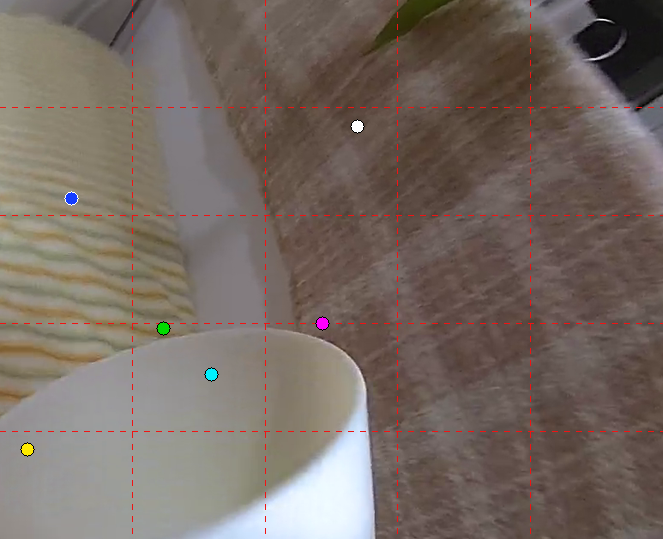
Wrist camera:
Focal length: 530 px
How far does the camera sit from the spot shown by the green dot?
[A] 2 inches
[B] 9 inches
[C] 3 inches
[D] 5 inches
[B] 9 inches
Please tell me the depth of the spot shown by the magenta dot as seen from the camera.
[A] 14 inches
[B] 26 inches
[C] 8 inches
[C] 8 inches
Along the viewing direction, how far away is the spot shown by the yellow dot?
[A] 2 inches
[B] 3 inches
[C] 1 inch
[B] 3 inches
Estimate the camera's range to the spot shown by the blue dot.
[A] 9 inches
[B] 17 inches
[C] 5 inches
[A] 9 inches
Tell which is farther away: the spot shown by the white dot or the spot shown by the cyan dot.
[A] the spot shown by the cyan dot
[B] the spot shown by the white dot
[B] the spot shown by the white dot
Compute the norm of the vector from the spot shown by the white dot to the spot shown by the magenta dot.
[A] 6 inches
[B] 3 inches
[B] 3 inches
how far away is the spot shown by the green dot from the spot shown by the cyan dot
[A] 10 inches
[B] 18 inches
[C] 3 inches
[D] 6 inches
[D] 6 inches
